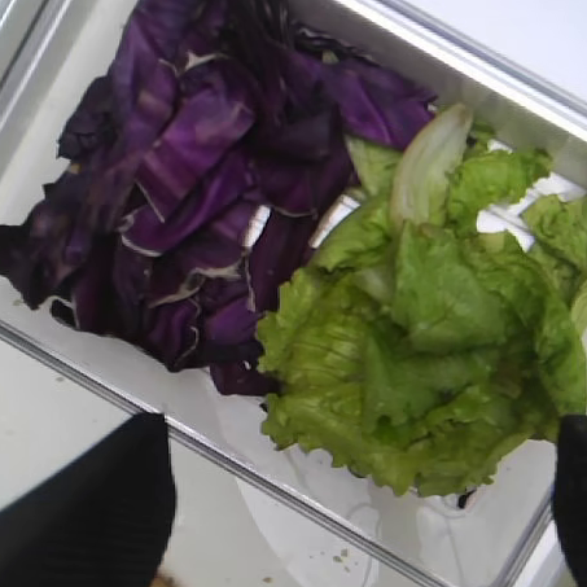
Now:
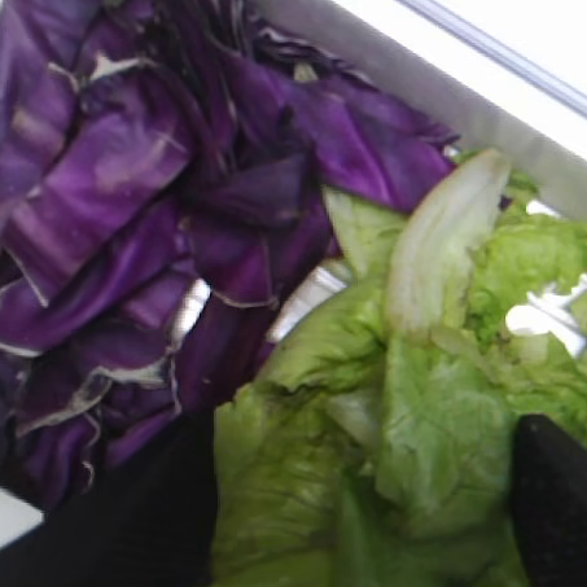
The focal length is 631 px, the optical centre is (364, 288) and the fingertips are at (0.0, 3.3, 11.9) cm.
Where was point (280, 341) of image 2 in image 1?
[318, 246]
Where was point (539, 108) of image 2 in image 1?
[490, 73]
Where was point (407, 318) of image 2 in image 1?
[405, 217]
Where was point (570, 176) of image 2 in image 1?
[516, 121]
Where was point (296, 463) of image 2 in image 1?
[333, 327]
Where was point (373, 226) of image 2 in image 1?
[380, 161]
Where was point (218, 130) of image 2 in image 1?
[273, 99]
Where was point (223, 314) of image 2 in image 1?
[281, 223]
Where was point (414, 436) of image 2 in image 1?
[416, 285]
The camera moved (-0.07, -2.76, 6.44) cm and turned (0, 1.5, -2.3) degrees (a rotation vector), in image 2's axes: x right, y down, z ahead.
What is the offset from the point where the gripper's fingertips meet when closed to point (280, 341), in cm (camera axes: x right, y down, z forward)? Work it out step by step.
Same point in image 1: (318, 246)
Lens distortion: small
With the camera's turn undone = (318, 246) rotated by (0, -1.5, 2.3) degrees = (303, 244)
Disparity in y = 244 - 341 = -97 px
Pixels from centre = 244 - 288 = -44 px
Depth = (focal length * move down - pixels from centre * move ahead) / disparity = (631 * (-2.76) - (-44) * 6.44) / (-97) = (-1741.56 - (-283.36)) / (-97) = -1458.2 / (-97) = 15.0 cm
Right of the camera = (x - centre x) * depth / focal length = (280 - 364) * 15.0 / 631 = -2.0 cm
Down from the camera = (y - centre y) * depth / focal length = (341 - 288) * 15.0 / 631 = 1.3 cm
Offset = (right, down, depth) - fingertips = (-2.0, 1.3, 15.0) - (0.0, 3.3, 11.9) = (-2.0, -2.0, 3.1) cm
Between the fingers? no
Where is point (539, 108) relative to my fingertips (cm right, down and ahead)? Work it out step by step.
Same point in image 1: (490, 73)
Lens distortion: small
With the camera's turn undone = (490, 73) rotated by (0, -1.5, 2.3) degrees = (481, 79)
Disparity in x = 481 - 539 = -58 px
Pixels from centre = 481 - 364 = 117 px
Depth = (focal length * move right - pixels from centre * move ahead) / disparity = (631 * (-0.07) - 117 * 6.44) / (-58) = (-44.17 - 753.48) / (-58) = -797.65 / (-58) = 13.8 cm
Right of the camera = (x - centre x) * depth / focal length = (539 - 364) * 13.8 / 631 = 3.8 cm
Down from the camera = (y - centre y) * depth / focal length = (108 - 288) * 13.8 / 631 = -3.9 cm
Offset = (right, down, depth) - fingertips = (3.8, -3.9, 13.8) - (0.0, 3.3, 11.9) = (3.8, -7.2, 1.9) cm
Between the fingers? no
